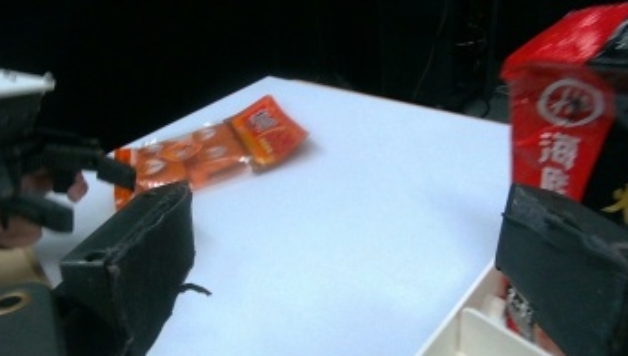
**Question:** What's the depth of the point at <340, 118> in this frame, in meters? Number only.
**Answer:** 0.594

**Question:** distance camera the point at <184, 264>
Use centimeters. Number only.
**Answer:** 8.7

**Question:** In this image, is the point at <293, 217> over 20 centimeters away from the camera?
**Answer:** Yep.

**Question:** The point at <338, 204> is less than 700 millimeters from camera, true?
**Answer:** Yep.

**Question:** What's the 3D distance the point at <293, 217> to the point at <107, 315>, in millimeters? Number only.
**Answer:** 360

